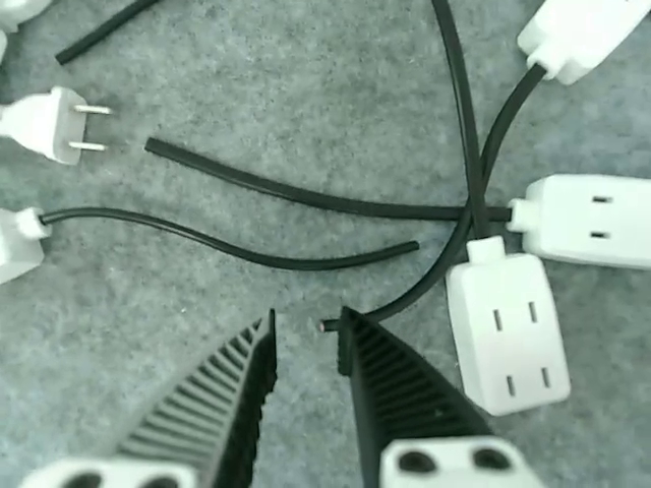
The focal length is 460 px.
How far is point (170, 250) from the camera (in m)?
0.165
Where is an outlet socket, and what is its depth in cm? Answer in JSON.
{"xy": [507, 326], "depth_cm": 14.8}
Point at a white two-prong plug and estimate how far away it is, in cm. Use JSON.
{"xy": [45, 125], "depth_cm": 15.3}
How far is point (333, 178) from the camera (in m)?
0.171
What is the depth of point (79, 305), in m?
0.162
